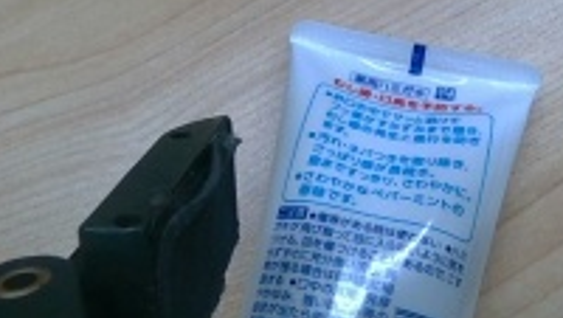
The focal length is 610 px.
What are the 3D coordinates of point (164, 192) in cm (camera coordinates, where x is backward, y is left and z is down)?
(-8.0, 1.4, 0.4)

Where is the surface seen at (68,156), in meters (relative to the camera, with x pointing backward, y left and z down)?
(-0.166, 0.054, -0.001)

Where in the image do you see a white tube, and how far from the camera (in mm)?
[378,254], 117 mm

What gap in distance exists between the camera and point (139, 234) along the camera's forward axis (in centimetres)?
7.1

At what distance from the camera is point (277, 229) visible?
0.411 ft

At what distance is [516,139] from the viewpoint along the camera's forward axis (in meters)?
0.14

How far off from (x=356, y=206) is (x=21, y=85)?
0.10 meters

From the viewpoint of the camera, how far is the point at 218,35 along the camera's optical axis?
167 mm

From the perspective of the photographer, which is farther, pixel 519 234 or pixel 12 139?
pixel 12 139

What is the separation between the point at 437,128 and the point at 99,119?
3.48 inches

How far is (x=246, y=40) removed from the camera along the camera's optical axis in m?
0.17

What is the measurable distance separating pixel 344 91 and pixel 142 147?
0.06 metres

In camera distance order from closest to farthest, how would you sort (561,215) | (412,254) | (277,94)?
(412,254) → (561,215) → (277,94)

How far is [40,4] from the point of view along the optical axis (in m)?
0.18

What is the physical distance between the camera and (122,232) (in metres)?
0.07

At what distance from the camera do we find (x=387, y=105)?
0.465 ft

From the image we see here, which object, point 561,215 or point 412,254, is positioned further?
point 561,215

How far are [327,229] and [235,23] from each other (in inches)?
2.86
